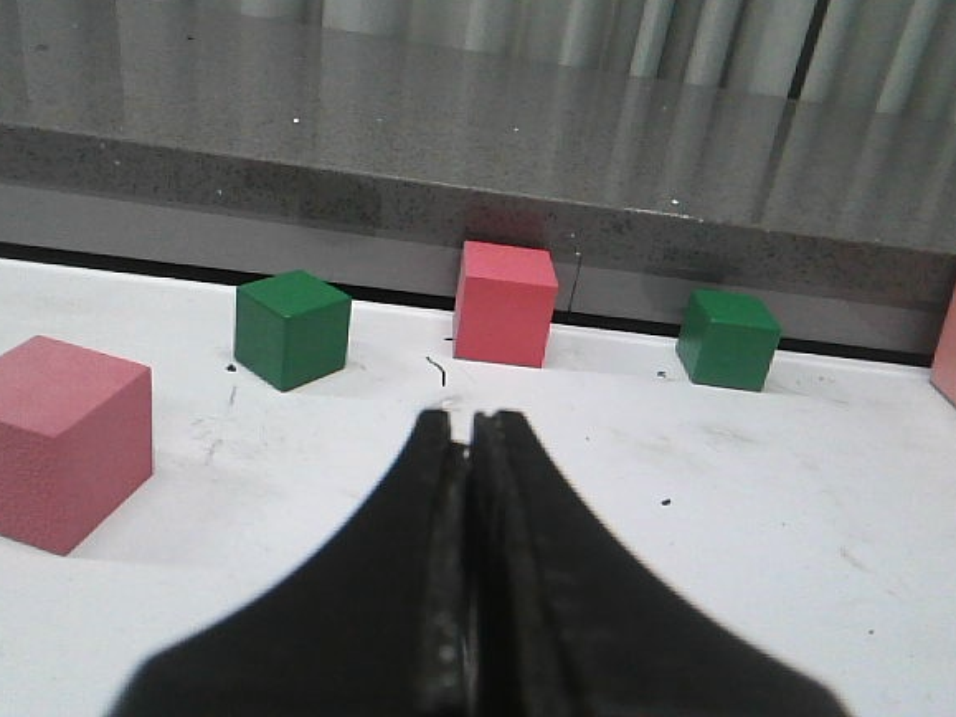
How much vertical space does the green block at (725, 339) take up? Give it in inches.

2 inches.

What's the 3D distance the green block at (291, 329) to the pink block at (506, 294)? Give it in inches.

5 inches.

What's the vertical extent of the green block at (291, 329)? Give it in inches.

2 inches.

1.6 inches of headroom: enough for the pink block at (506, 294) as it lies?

No.

